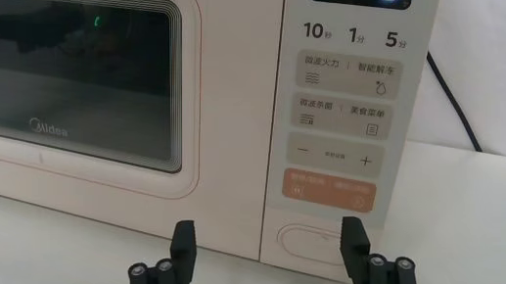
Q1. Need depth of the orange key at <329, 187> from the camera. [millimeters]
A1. 246 millimeters.

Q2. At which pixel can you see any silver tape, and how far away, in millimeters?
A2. I can't tell, because I don't see any silver tape.

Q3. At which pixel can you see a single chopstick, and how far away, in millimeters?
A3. No single chopstick in view, so I can't say.

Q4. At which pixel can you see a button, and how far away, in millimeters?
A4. <318, 240>, 263 millimeters

